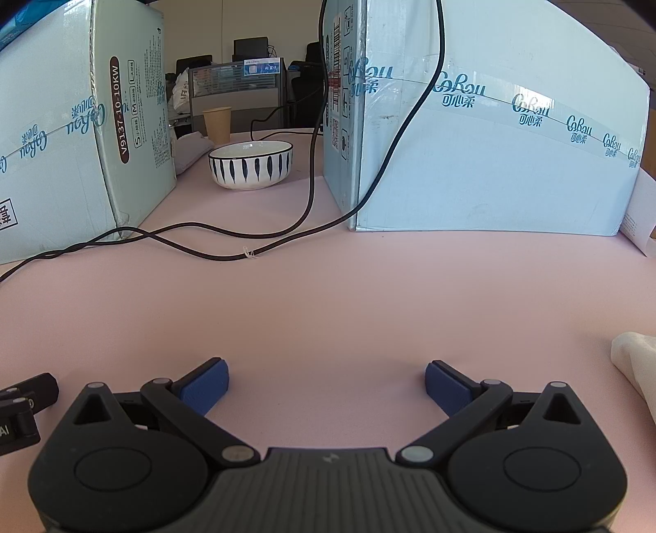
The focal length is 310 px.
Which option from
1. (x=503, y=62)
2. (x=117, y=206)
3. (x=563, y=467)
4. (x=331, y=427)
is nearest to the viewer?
(x=563, y=467)

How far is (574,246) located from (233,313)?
38.3 cm

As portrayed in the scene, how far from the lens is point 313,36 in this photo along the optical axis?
2.65 m

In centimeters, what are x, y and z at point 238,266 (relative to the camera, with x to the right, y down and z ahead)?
(-7.0, -1.8, 22.8)

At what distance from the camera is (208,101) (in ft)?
5.69

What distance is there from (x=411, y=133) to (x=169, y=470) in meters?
0.26

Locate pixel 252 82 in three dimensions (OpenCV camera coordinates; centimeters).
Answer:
(-51.6, -139.9, 167.0)

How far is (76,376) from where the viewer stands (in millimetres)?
135

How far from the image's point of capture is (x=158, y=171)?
12.78 inches

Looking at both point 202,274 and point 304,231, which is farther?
point 304,231

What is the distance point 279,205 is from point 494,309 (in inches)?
9.35

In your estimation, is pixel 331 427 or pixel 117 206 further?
pixel 117 206

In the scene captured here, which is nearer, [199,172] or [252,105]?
[199,172]

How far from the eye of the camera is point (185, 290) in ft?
0.67

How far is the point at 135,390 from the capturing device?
13.6 cm

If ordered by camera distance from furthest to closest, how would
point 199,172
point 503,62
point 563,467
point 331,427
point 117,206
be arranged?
point 199,172 → point 117,206 → point 503,62 → point 331,427 → point 563,467

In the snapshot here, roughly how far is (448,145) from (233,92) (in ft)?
6.77

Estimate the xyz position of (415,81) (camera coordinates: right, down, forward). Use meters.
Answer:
(0.066, -0.161, 0.190)

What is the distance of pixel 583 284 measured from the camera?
226 millimetres

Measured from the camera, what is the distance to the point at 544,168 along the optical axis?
24.8cm

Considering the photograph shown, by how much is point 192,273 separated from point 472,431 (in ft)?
0.71

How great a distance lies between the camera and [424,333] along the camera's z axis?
0.583ft

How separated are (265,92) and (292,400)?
2111mm
